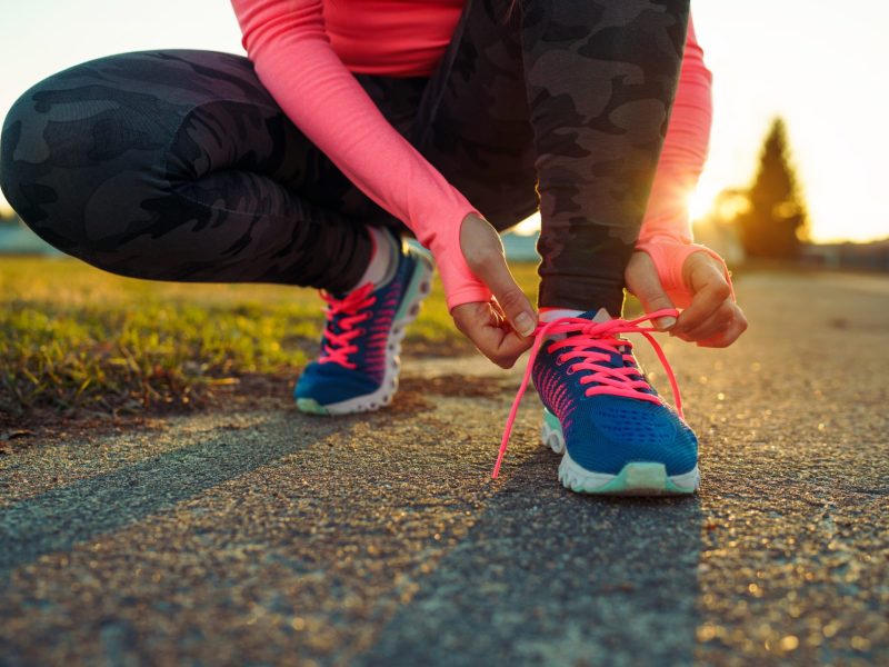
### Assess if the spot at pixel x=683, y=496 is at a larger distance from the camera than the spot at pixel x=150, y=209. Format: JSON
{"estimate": false}

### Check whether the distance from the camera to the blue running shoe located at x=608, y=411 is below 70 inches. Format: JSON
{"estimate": true}

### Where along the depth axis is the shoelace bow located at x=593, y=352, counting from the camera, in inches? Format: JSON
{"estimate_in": 34.8}

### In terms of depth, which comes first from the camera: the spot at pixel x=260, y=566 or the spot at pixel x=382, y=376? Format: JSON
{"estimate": "spot at pixel x=260, y=566"}

